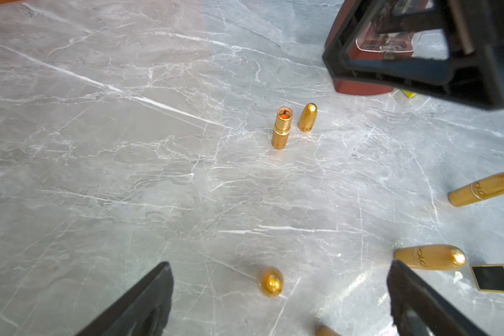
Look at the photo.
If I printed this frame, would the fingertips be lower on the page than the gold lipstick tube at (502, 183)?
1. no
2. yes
2
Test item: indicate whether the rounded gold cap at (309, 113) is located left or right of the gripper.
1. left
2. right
2
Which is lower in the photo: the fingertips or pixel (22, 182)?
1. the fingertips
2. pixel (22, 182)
1
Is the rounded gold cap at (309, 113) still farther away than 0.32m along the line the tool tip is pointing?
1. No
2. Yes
1
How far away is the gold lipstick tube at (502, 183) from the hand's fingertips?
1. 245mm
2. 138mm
1
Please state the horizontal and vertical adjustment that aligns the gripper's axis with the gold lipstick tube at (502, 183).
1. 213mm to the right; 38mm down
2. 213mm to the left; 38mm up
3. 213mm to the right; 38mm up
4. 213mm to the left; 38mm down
1
